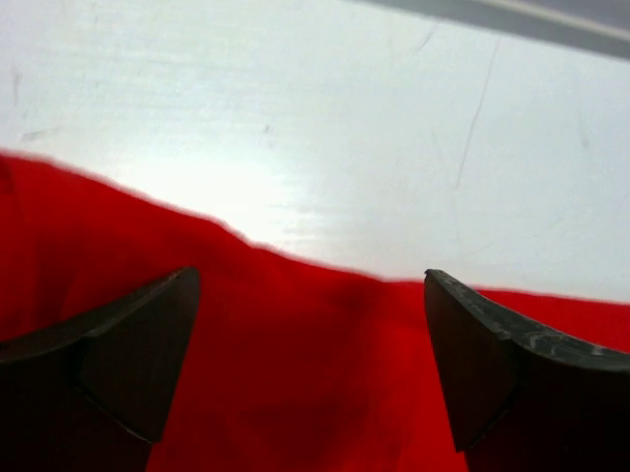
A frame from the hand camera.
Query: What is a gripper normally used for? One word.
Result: Grasping
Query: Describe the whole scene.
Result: Red fabric covers the lower part of the view, with a pale, scratched surface above it. Two dark gripper fingers reach in from the lower left and lower right. A grey strip crosses the top right corner.
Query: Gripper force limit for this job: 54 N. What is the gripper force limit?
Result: The gripper force limit is 54 N.
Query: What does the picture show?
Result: A red cloth lies on a scuffed white surface, with two dark gripper fingers at the bottom corners.
